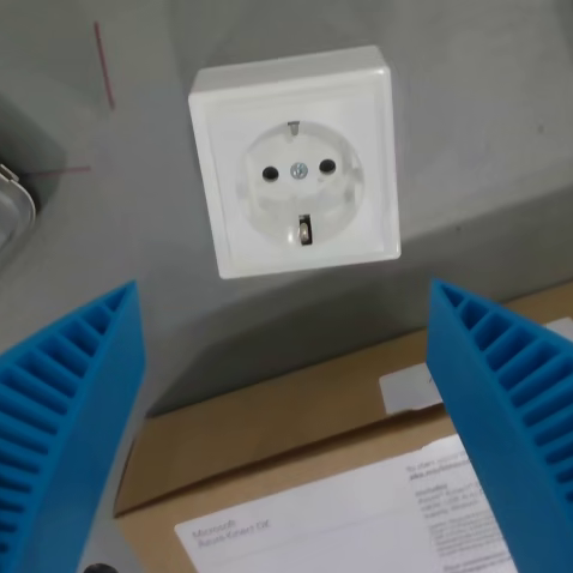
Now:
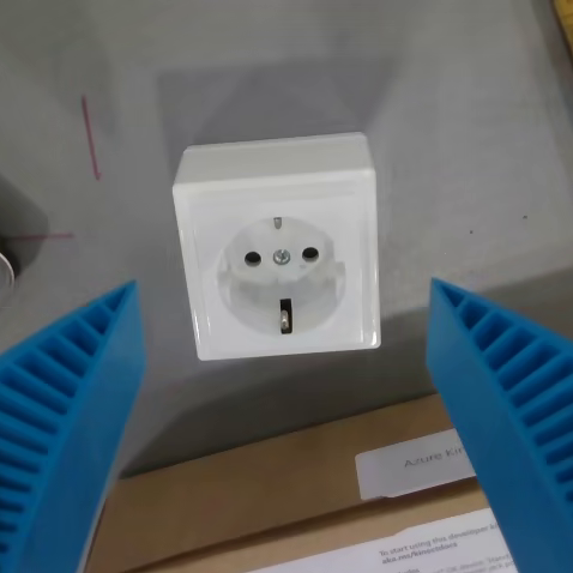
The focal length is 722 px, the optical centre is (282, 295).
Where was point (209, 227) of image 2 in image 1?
[226, 137]
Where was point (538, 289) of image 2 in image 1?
[557, 204]
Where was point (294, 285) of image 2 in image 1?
[312, 200]
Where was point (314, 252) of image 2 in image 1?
[331, 164]
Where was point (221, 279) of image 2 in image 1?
[239, 191]
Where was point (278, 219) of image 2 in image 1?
[295, 125]
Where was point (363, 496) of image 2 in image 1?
[389, 411]
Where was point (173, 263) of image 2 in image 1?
[190, 192]
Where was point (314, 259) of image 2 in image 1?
[332, 172]
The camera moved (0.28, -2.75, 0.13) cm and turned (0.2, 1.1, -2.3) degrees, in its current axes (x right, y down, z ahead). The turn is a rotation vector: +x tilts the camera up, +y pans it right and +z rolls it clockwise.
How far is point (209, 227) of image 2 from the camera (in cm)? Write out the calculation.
In image 1: (226, 137)
Lens distortion: small
Without the rotation = (226, 137) rotated by (-0.2, -1.1, 2.3) degrees = (218, 137)
Shift in y = 137 - 227 = -90 px
Pixels from centre = 137 - 295 = -158 px
Depth = (focal length × move down - pixels from centre × move ahead) / shift = (722 × (-2.75) - (-158) × 0.13) / (-90) = (-1985.5 - (-20.54)) / (-90) = -1964.96 / (-90) = 21.8 cm
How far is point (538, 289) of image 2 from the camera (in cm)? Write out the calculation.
In image 1: (557, 204)
Lens distortion: small
Without the rotation = (557, 204) rotated by (-0.2, -1.1, 2.3) degrees = (544, 218)
Shift in y = 218 - 289 = -71 px
Pixels from centre = 218 - 295 = -77 px
Depth = (focal length × move down - pixels from centre × move ahead) / shift = (722 × (-2.75) - (-77) × 0.13) / (-71) = (-1985.5 - (-10.01)) / (-71) = -1975.49 / (-71) = 27.8 cm
